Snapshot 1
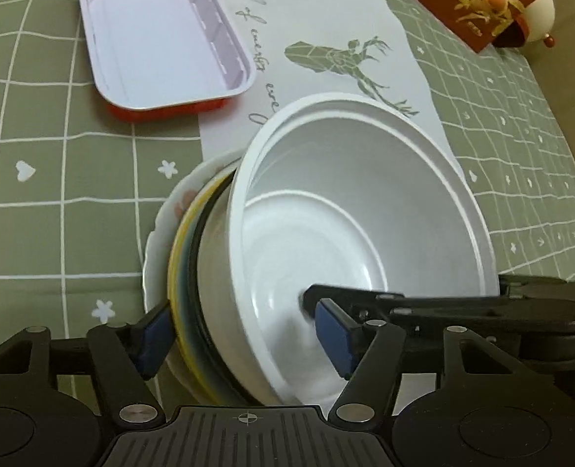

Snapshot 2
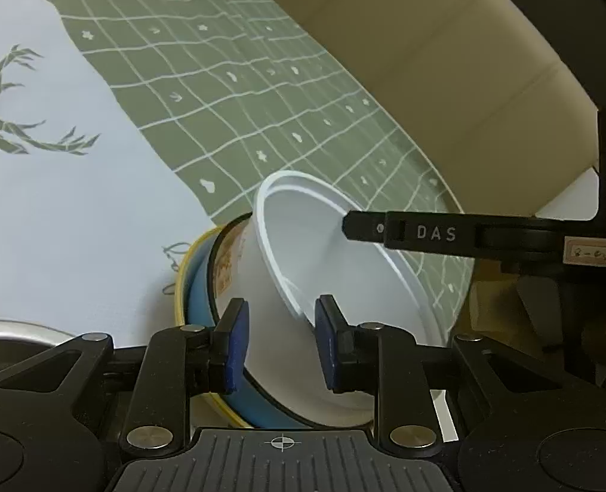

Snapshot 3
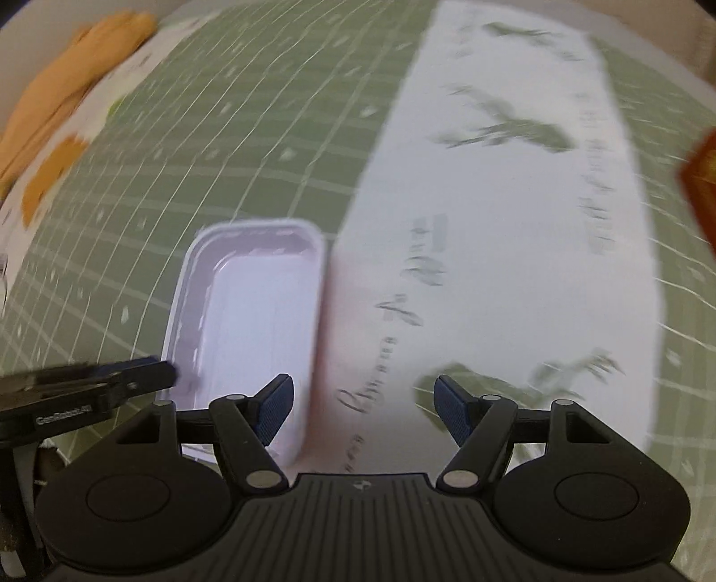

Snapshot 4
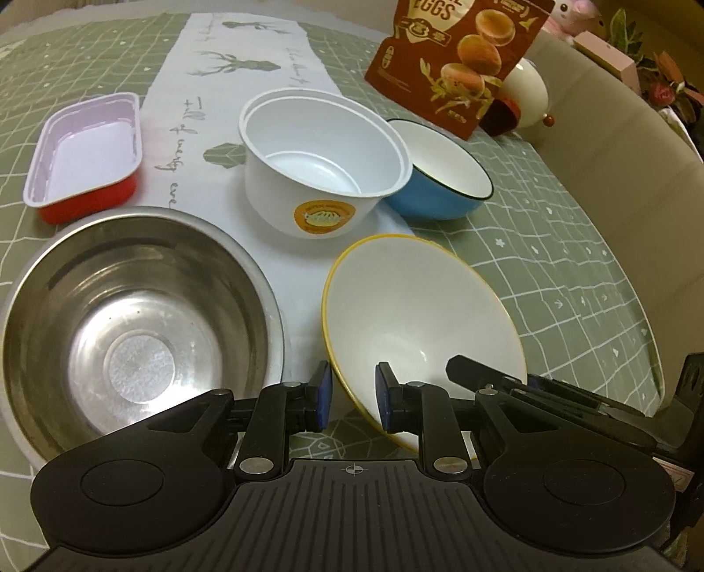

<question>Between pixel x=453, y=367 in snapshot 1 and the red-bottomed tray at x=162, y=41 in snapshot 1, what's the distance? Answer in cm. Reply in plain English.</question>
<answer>Around 27.8 centimeters.</answer>
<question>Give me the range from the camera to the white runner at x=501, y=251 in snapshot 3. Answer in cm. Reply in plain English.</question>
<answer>Around 24.2 centimeters.</answer>
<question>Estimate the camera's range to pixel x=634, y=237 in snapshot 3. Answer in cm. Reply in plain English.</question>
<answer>About 23.4 centimeters.</answer>
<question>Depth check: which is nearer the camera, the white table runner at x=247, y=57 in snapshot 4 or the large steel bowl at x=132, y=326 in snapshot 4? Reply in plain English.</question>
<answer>The large steel bowl sits closer.</answer>
